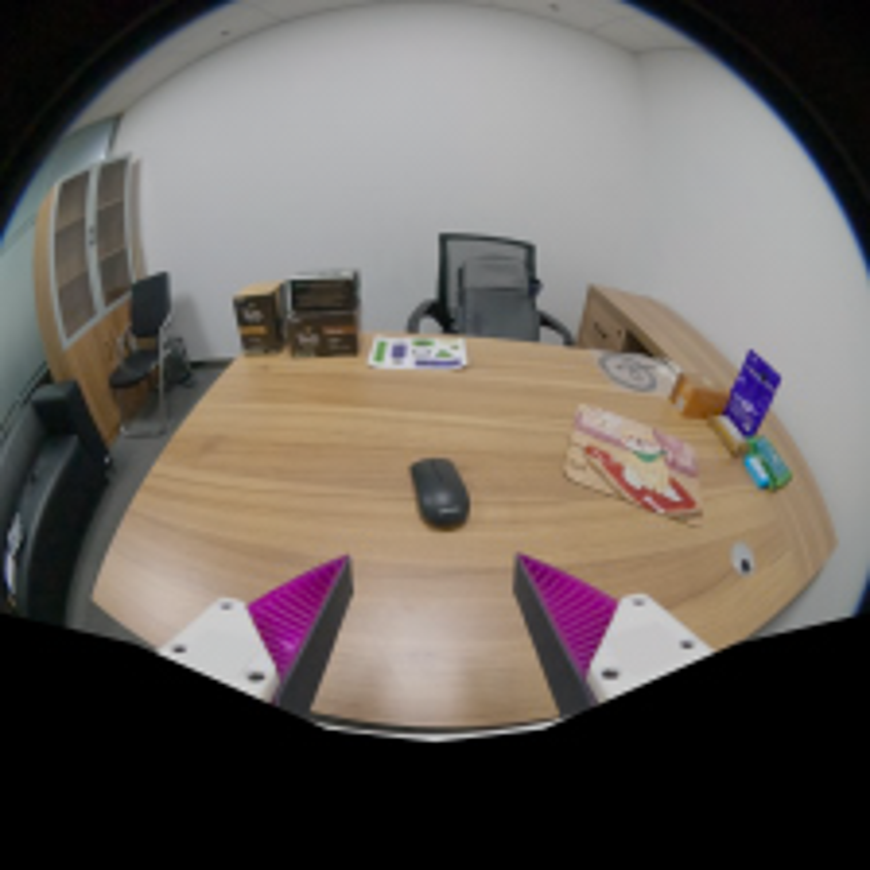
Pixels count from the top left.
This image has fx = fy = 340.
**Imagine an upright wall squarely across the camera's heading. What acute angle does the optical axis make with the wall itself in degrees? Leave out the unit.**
48

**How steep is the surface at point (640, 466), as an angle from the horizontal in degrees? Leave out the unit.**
0

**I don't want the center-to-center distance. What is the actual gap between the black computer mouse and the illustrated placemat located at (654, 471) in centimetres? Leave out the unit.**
16.2

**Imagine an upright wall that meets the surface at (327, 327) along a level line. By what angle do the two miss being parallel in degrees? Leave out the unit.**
4

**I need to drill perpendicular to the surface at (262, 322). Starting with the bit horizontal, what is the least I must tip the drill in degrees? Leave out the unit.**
0

